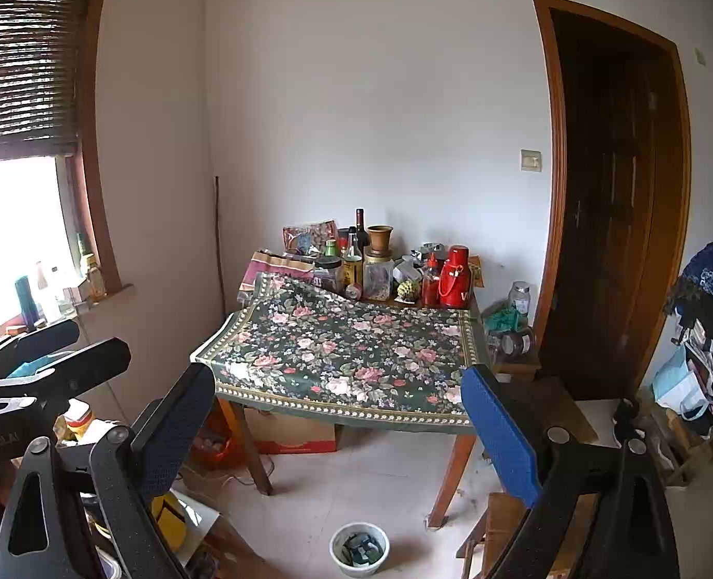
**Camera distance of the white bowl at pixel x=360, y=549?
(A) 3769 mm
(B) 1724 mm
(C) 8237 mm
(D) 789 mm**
D

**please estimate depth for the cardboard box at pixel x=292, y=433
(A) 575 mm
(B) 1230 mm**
B

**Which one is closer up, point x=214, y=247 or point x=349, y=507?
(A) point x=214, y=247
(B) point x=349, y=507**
B

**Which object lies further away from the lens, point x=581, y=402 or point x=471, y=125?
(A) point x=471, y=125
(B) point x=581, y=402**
B

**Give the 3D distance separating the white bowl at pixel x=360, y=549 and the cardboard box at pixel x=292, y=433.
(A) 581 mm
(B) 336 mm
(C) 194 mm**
A

